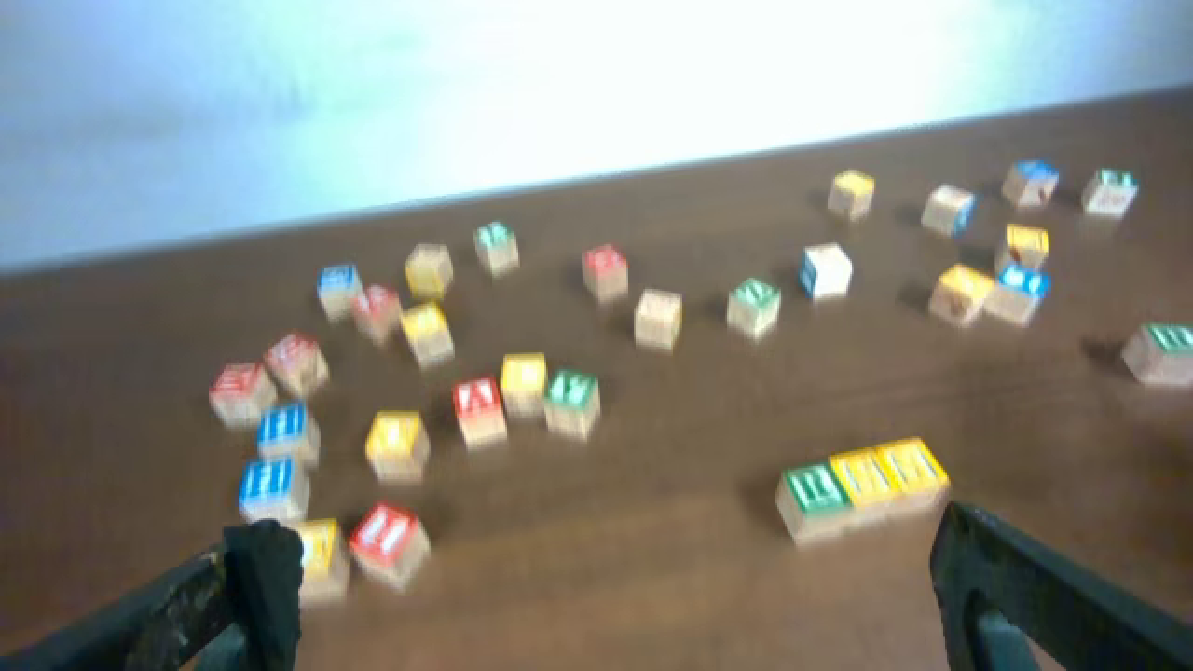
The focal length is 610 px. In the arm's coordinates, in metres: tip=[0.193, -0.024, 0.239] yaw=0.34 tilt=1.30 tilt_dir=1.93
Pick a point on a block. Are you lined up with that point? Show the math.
Block: pixel (295, 362)
Spot straight below the gripper: below the picture
Gap right in the picture ≈ -0.242 m
Gap up in the picture ≈ 0.279 m
Picture right, in the arm's axes = (cos(yaw), sin(yaw)) = (cos(0.34), sin(0.34)) = (0.943, 0.333)
Picture up, in the arm's axes = (-sin(yaw), cos(yaw)) = (-0.333, 0.943)
Move = gap right × picture right + gap up × picture up = -0.242 × (0.943, 0.333) + 0.279 × (-0.333, 0.943) = (-0.321, 0.183) m
Target = tip + move = (0.193, -0.024) + (-0.321, 0.183) = (-0.128, 0.159) m
Distance to move = √((-0.321)² + 0.183²) = 0.369 m
Lined up (within 0.02 m)? 0.369 ≥ 0.02, so no
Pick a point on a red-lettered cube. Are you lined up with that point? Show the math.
Red-lettered cube: pixel (474, 394)
Spot straight below the gripper: below the picture
Gap right in the picture ≈ -0.099 m
Gap up in the picture ≈ 0.239 m
Picture right, in the arm's axes = (cos(yaw), sin(yaw)) = (cos(0.34), sin(0.34)) = (0.943, 0.333)
Picture up, in the arm's axes = (-sin(yaw), cos(yaw)) = (-0.333, 0.943)
Move = gap right × picture right + gap up × picture up = -0.099 × (0.943, 0.333) + 0.239 × (-0.333, 0.943) = (-0.173, 0.192) m
Target = tip + move = (0.193, -0.024) + (-0.173, 0.192) = (0.020, 0.168) m
Distance to move = √((-0.173)² + 0.192²) = 0.258 m
Lined up (within 0.02 m)? 0.258 ≥ 0.02, so no
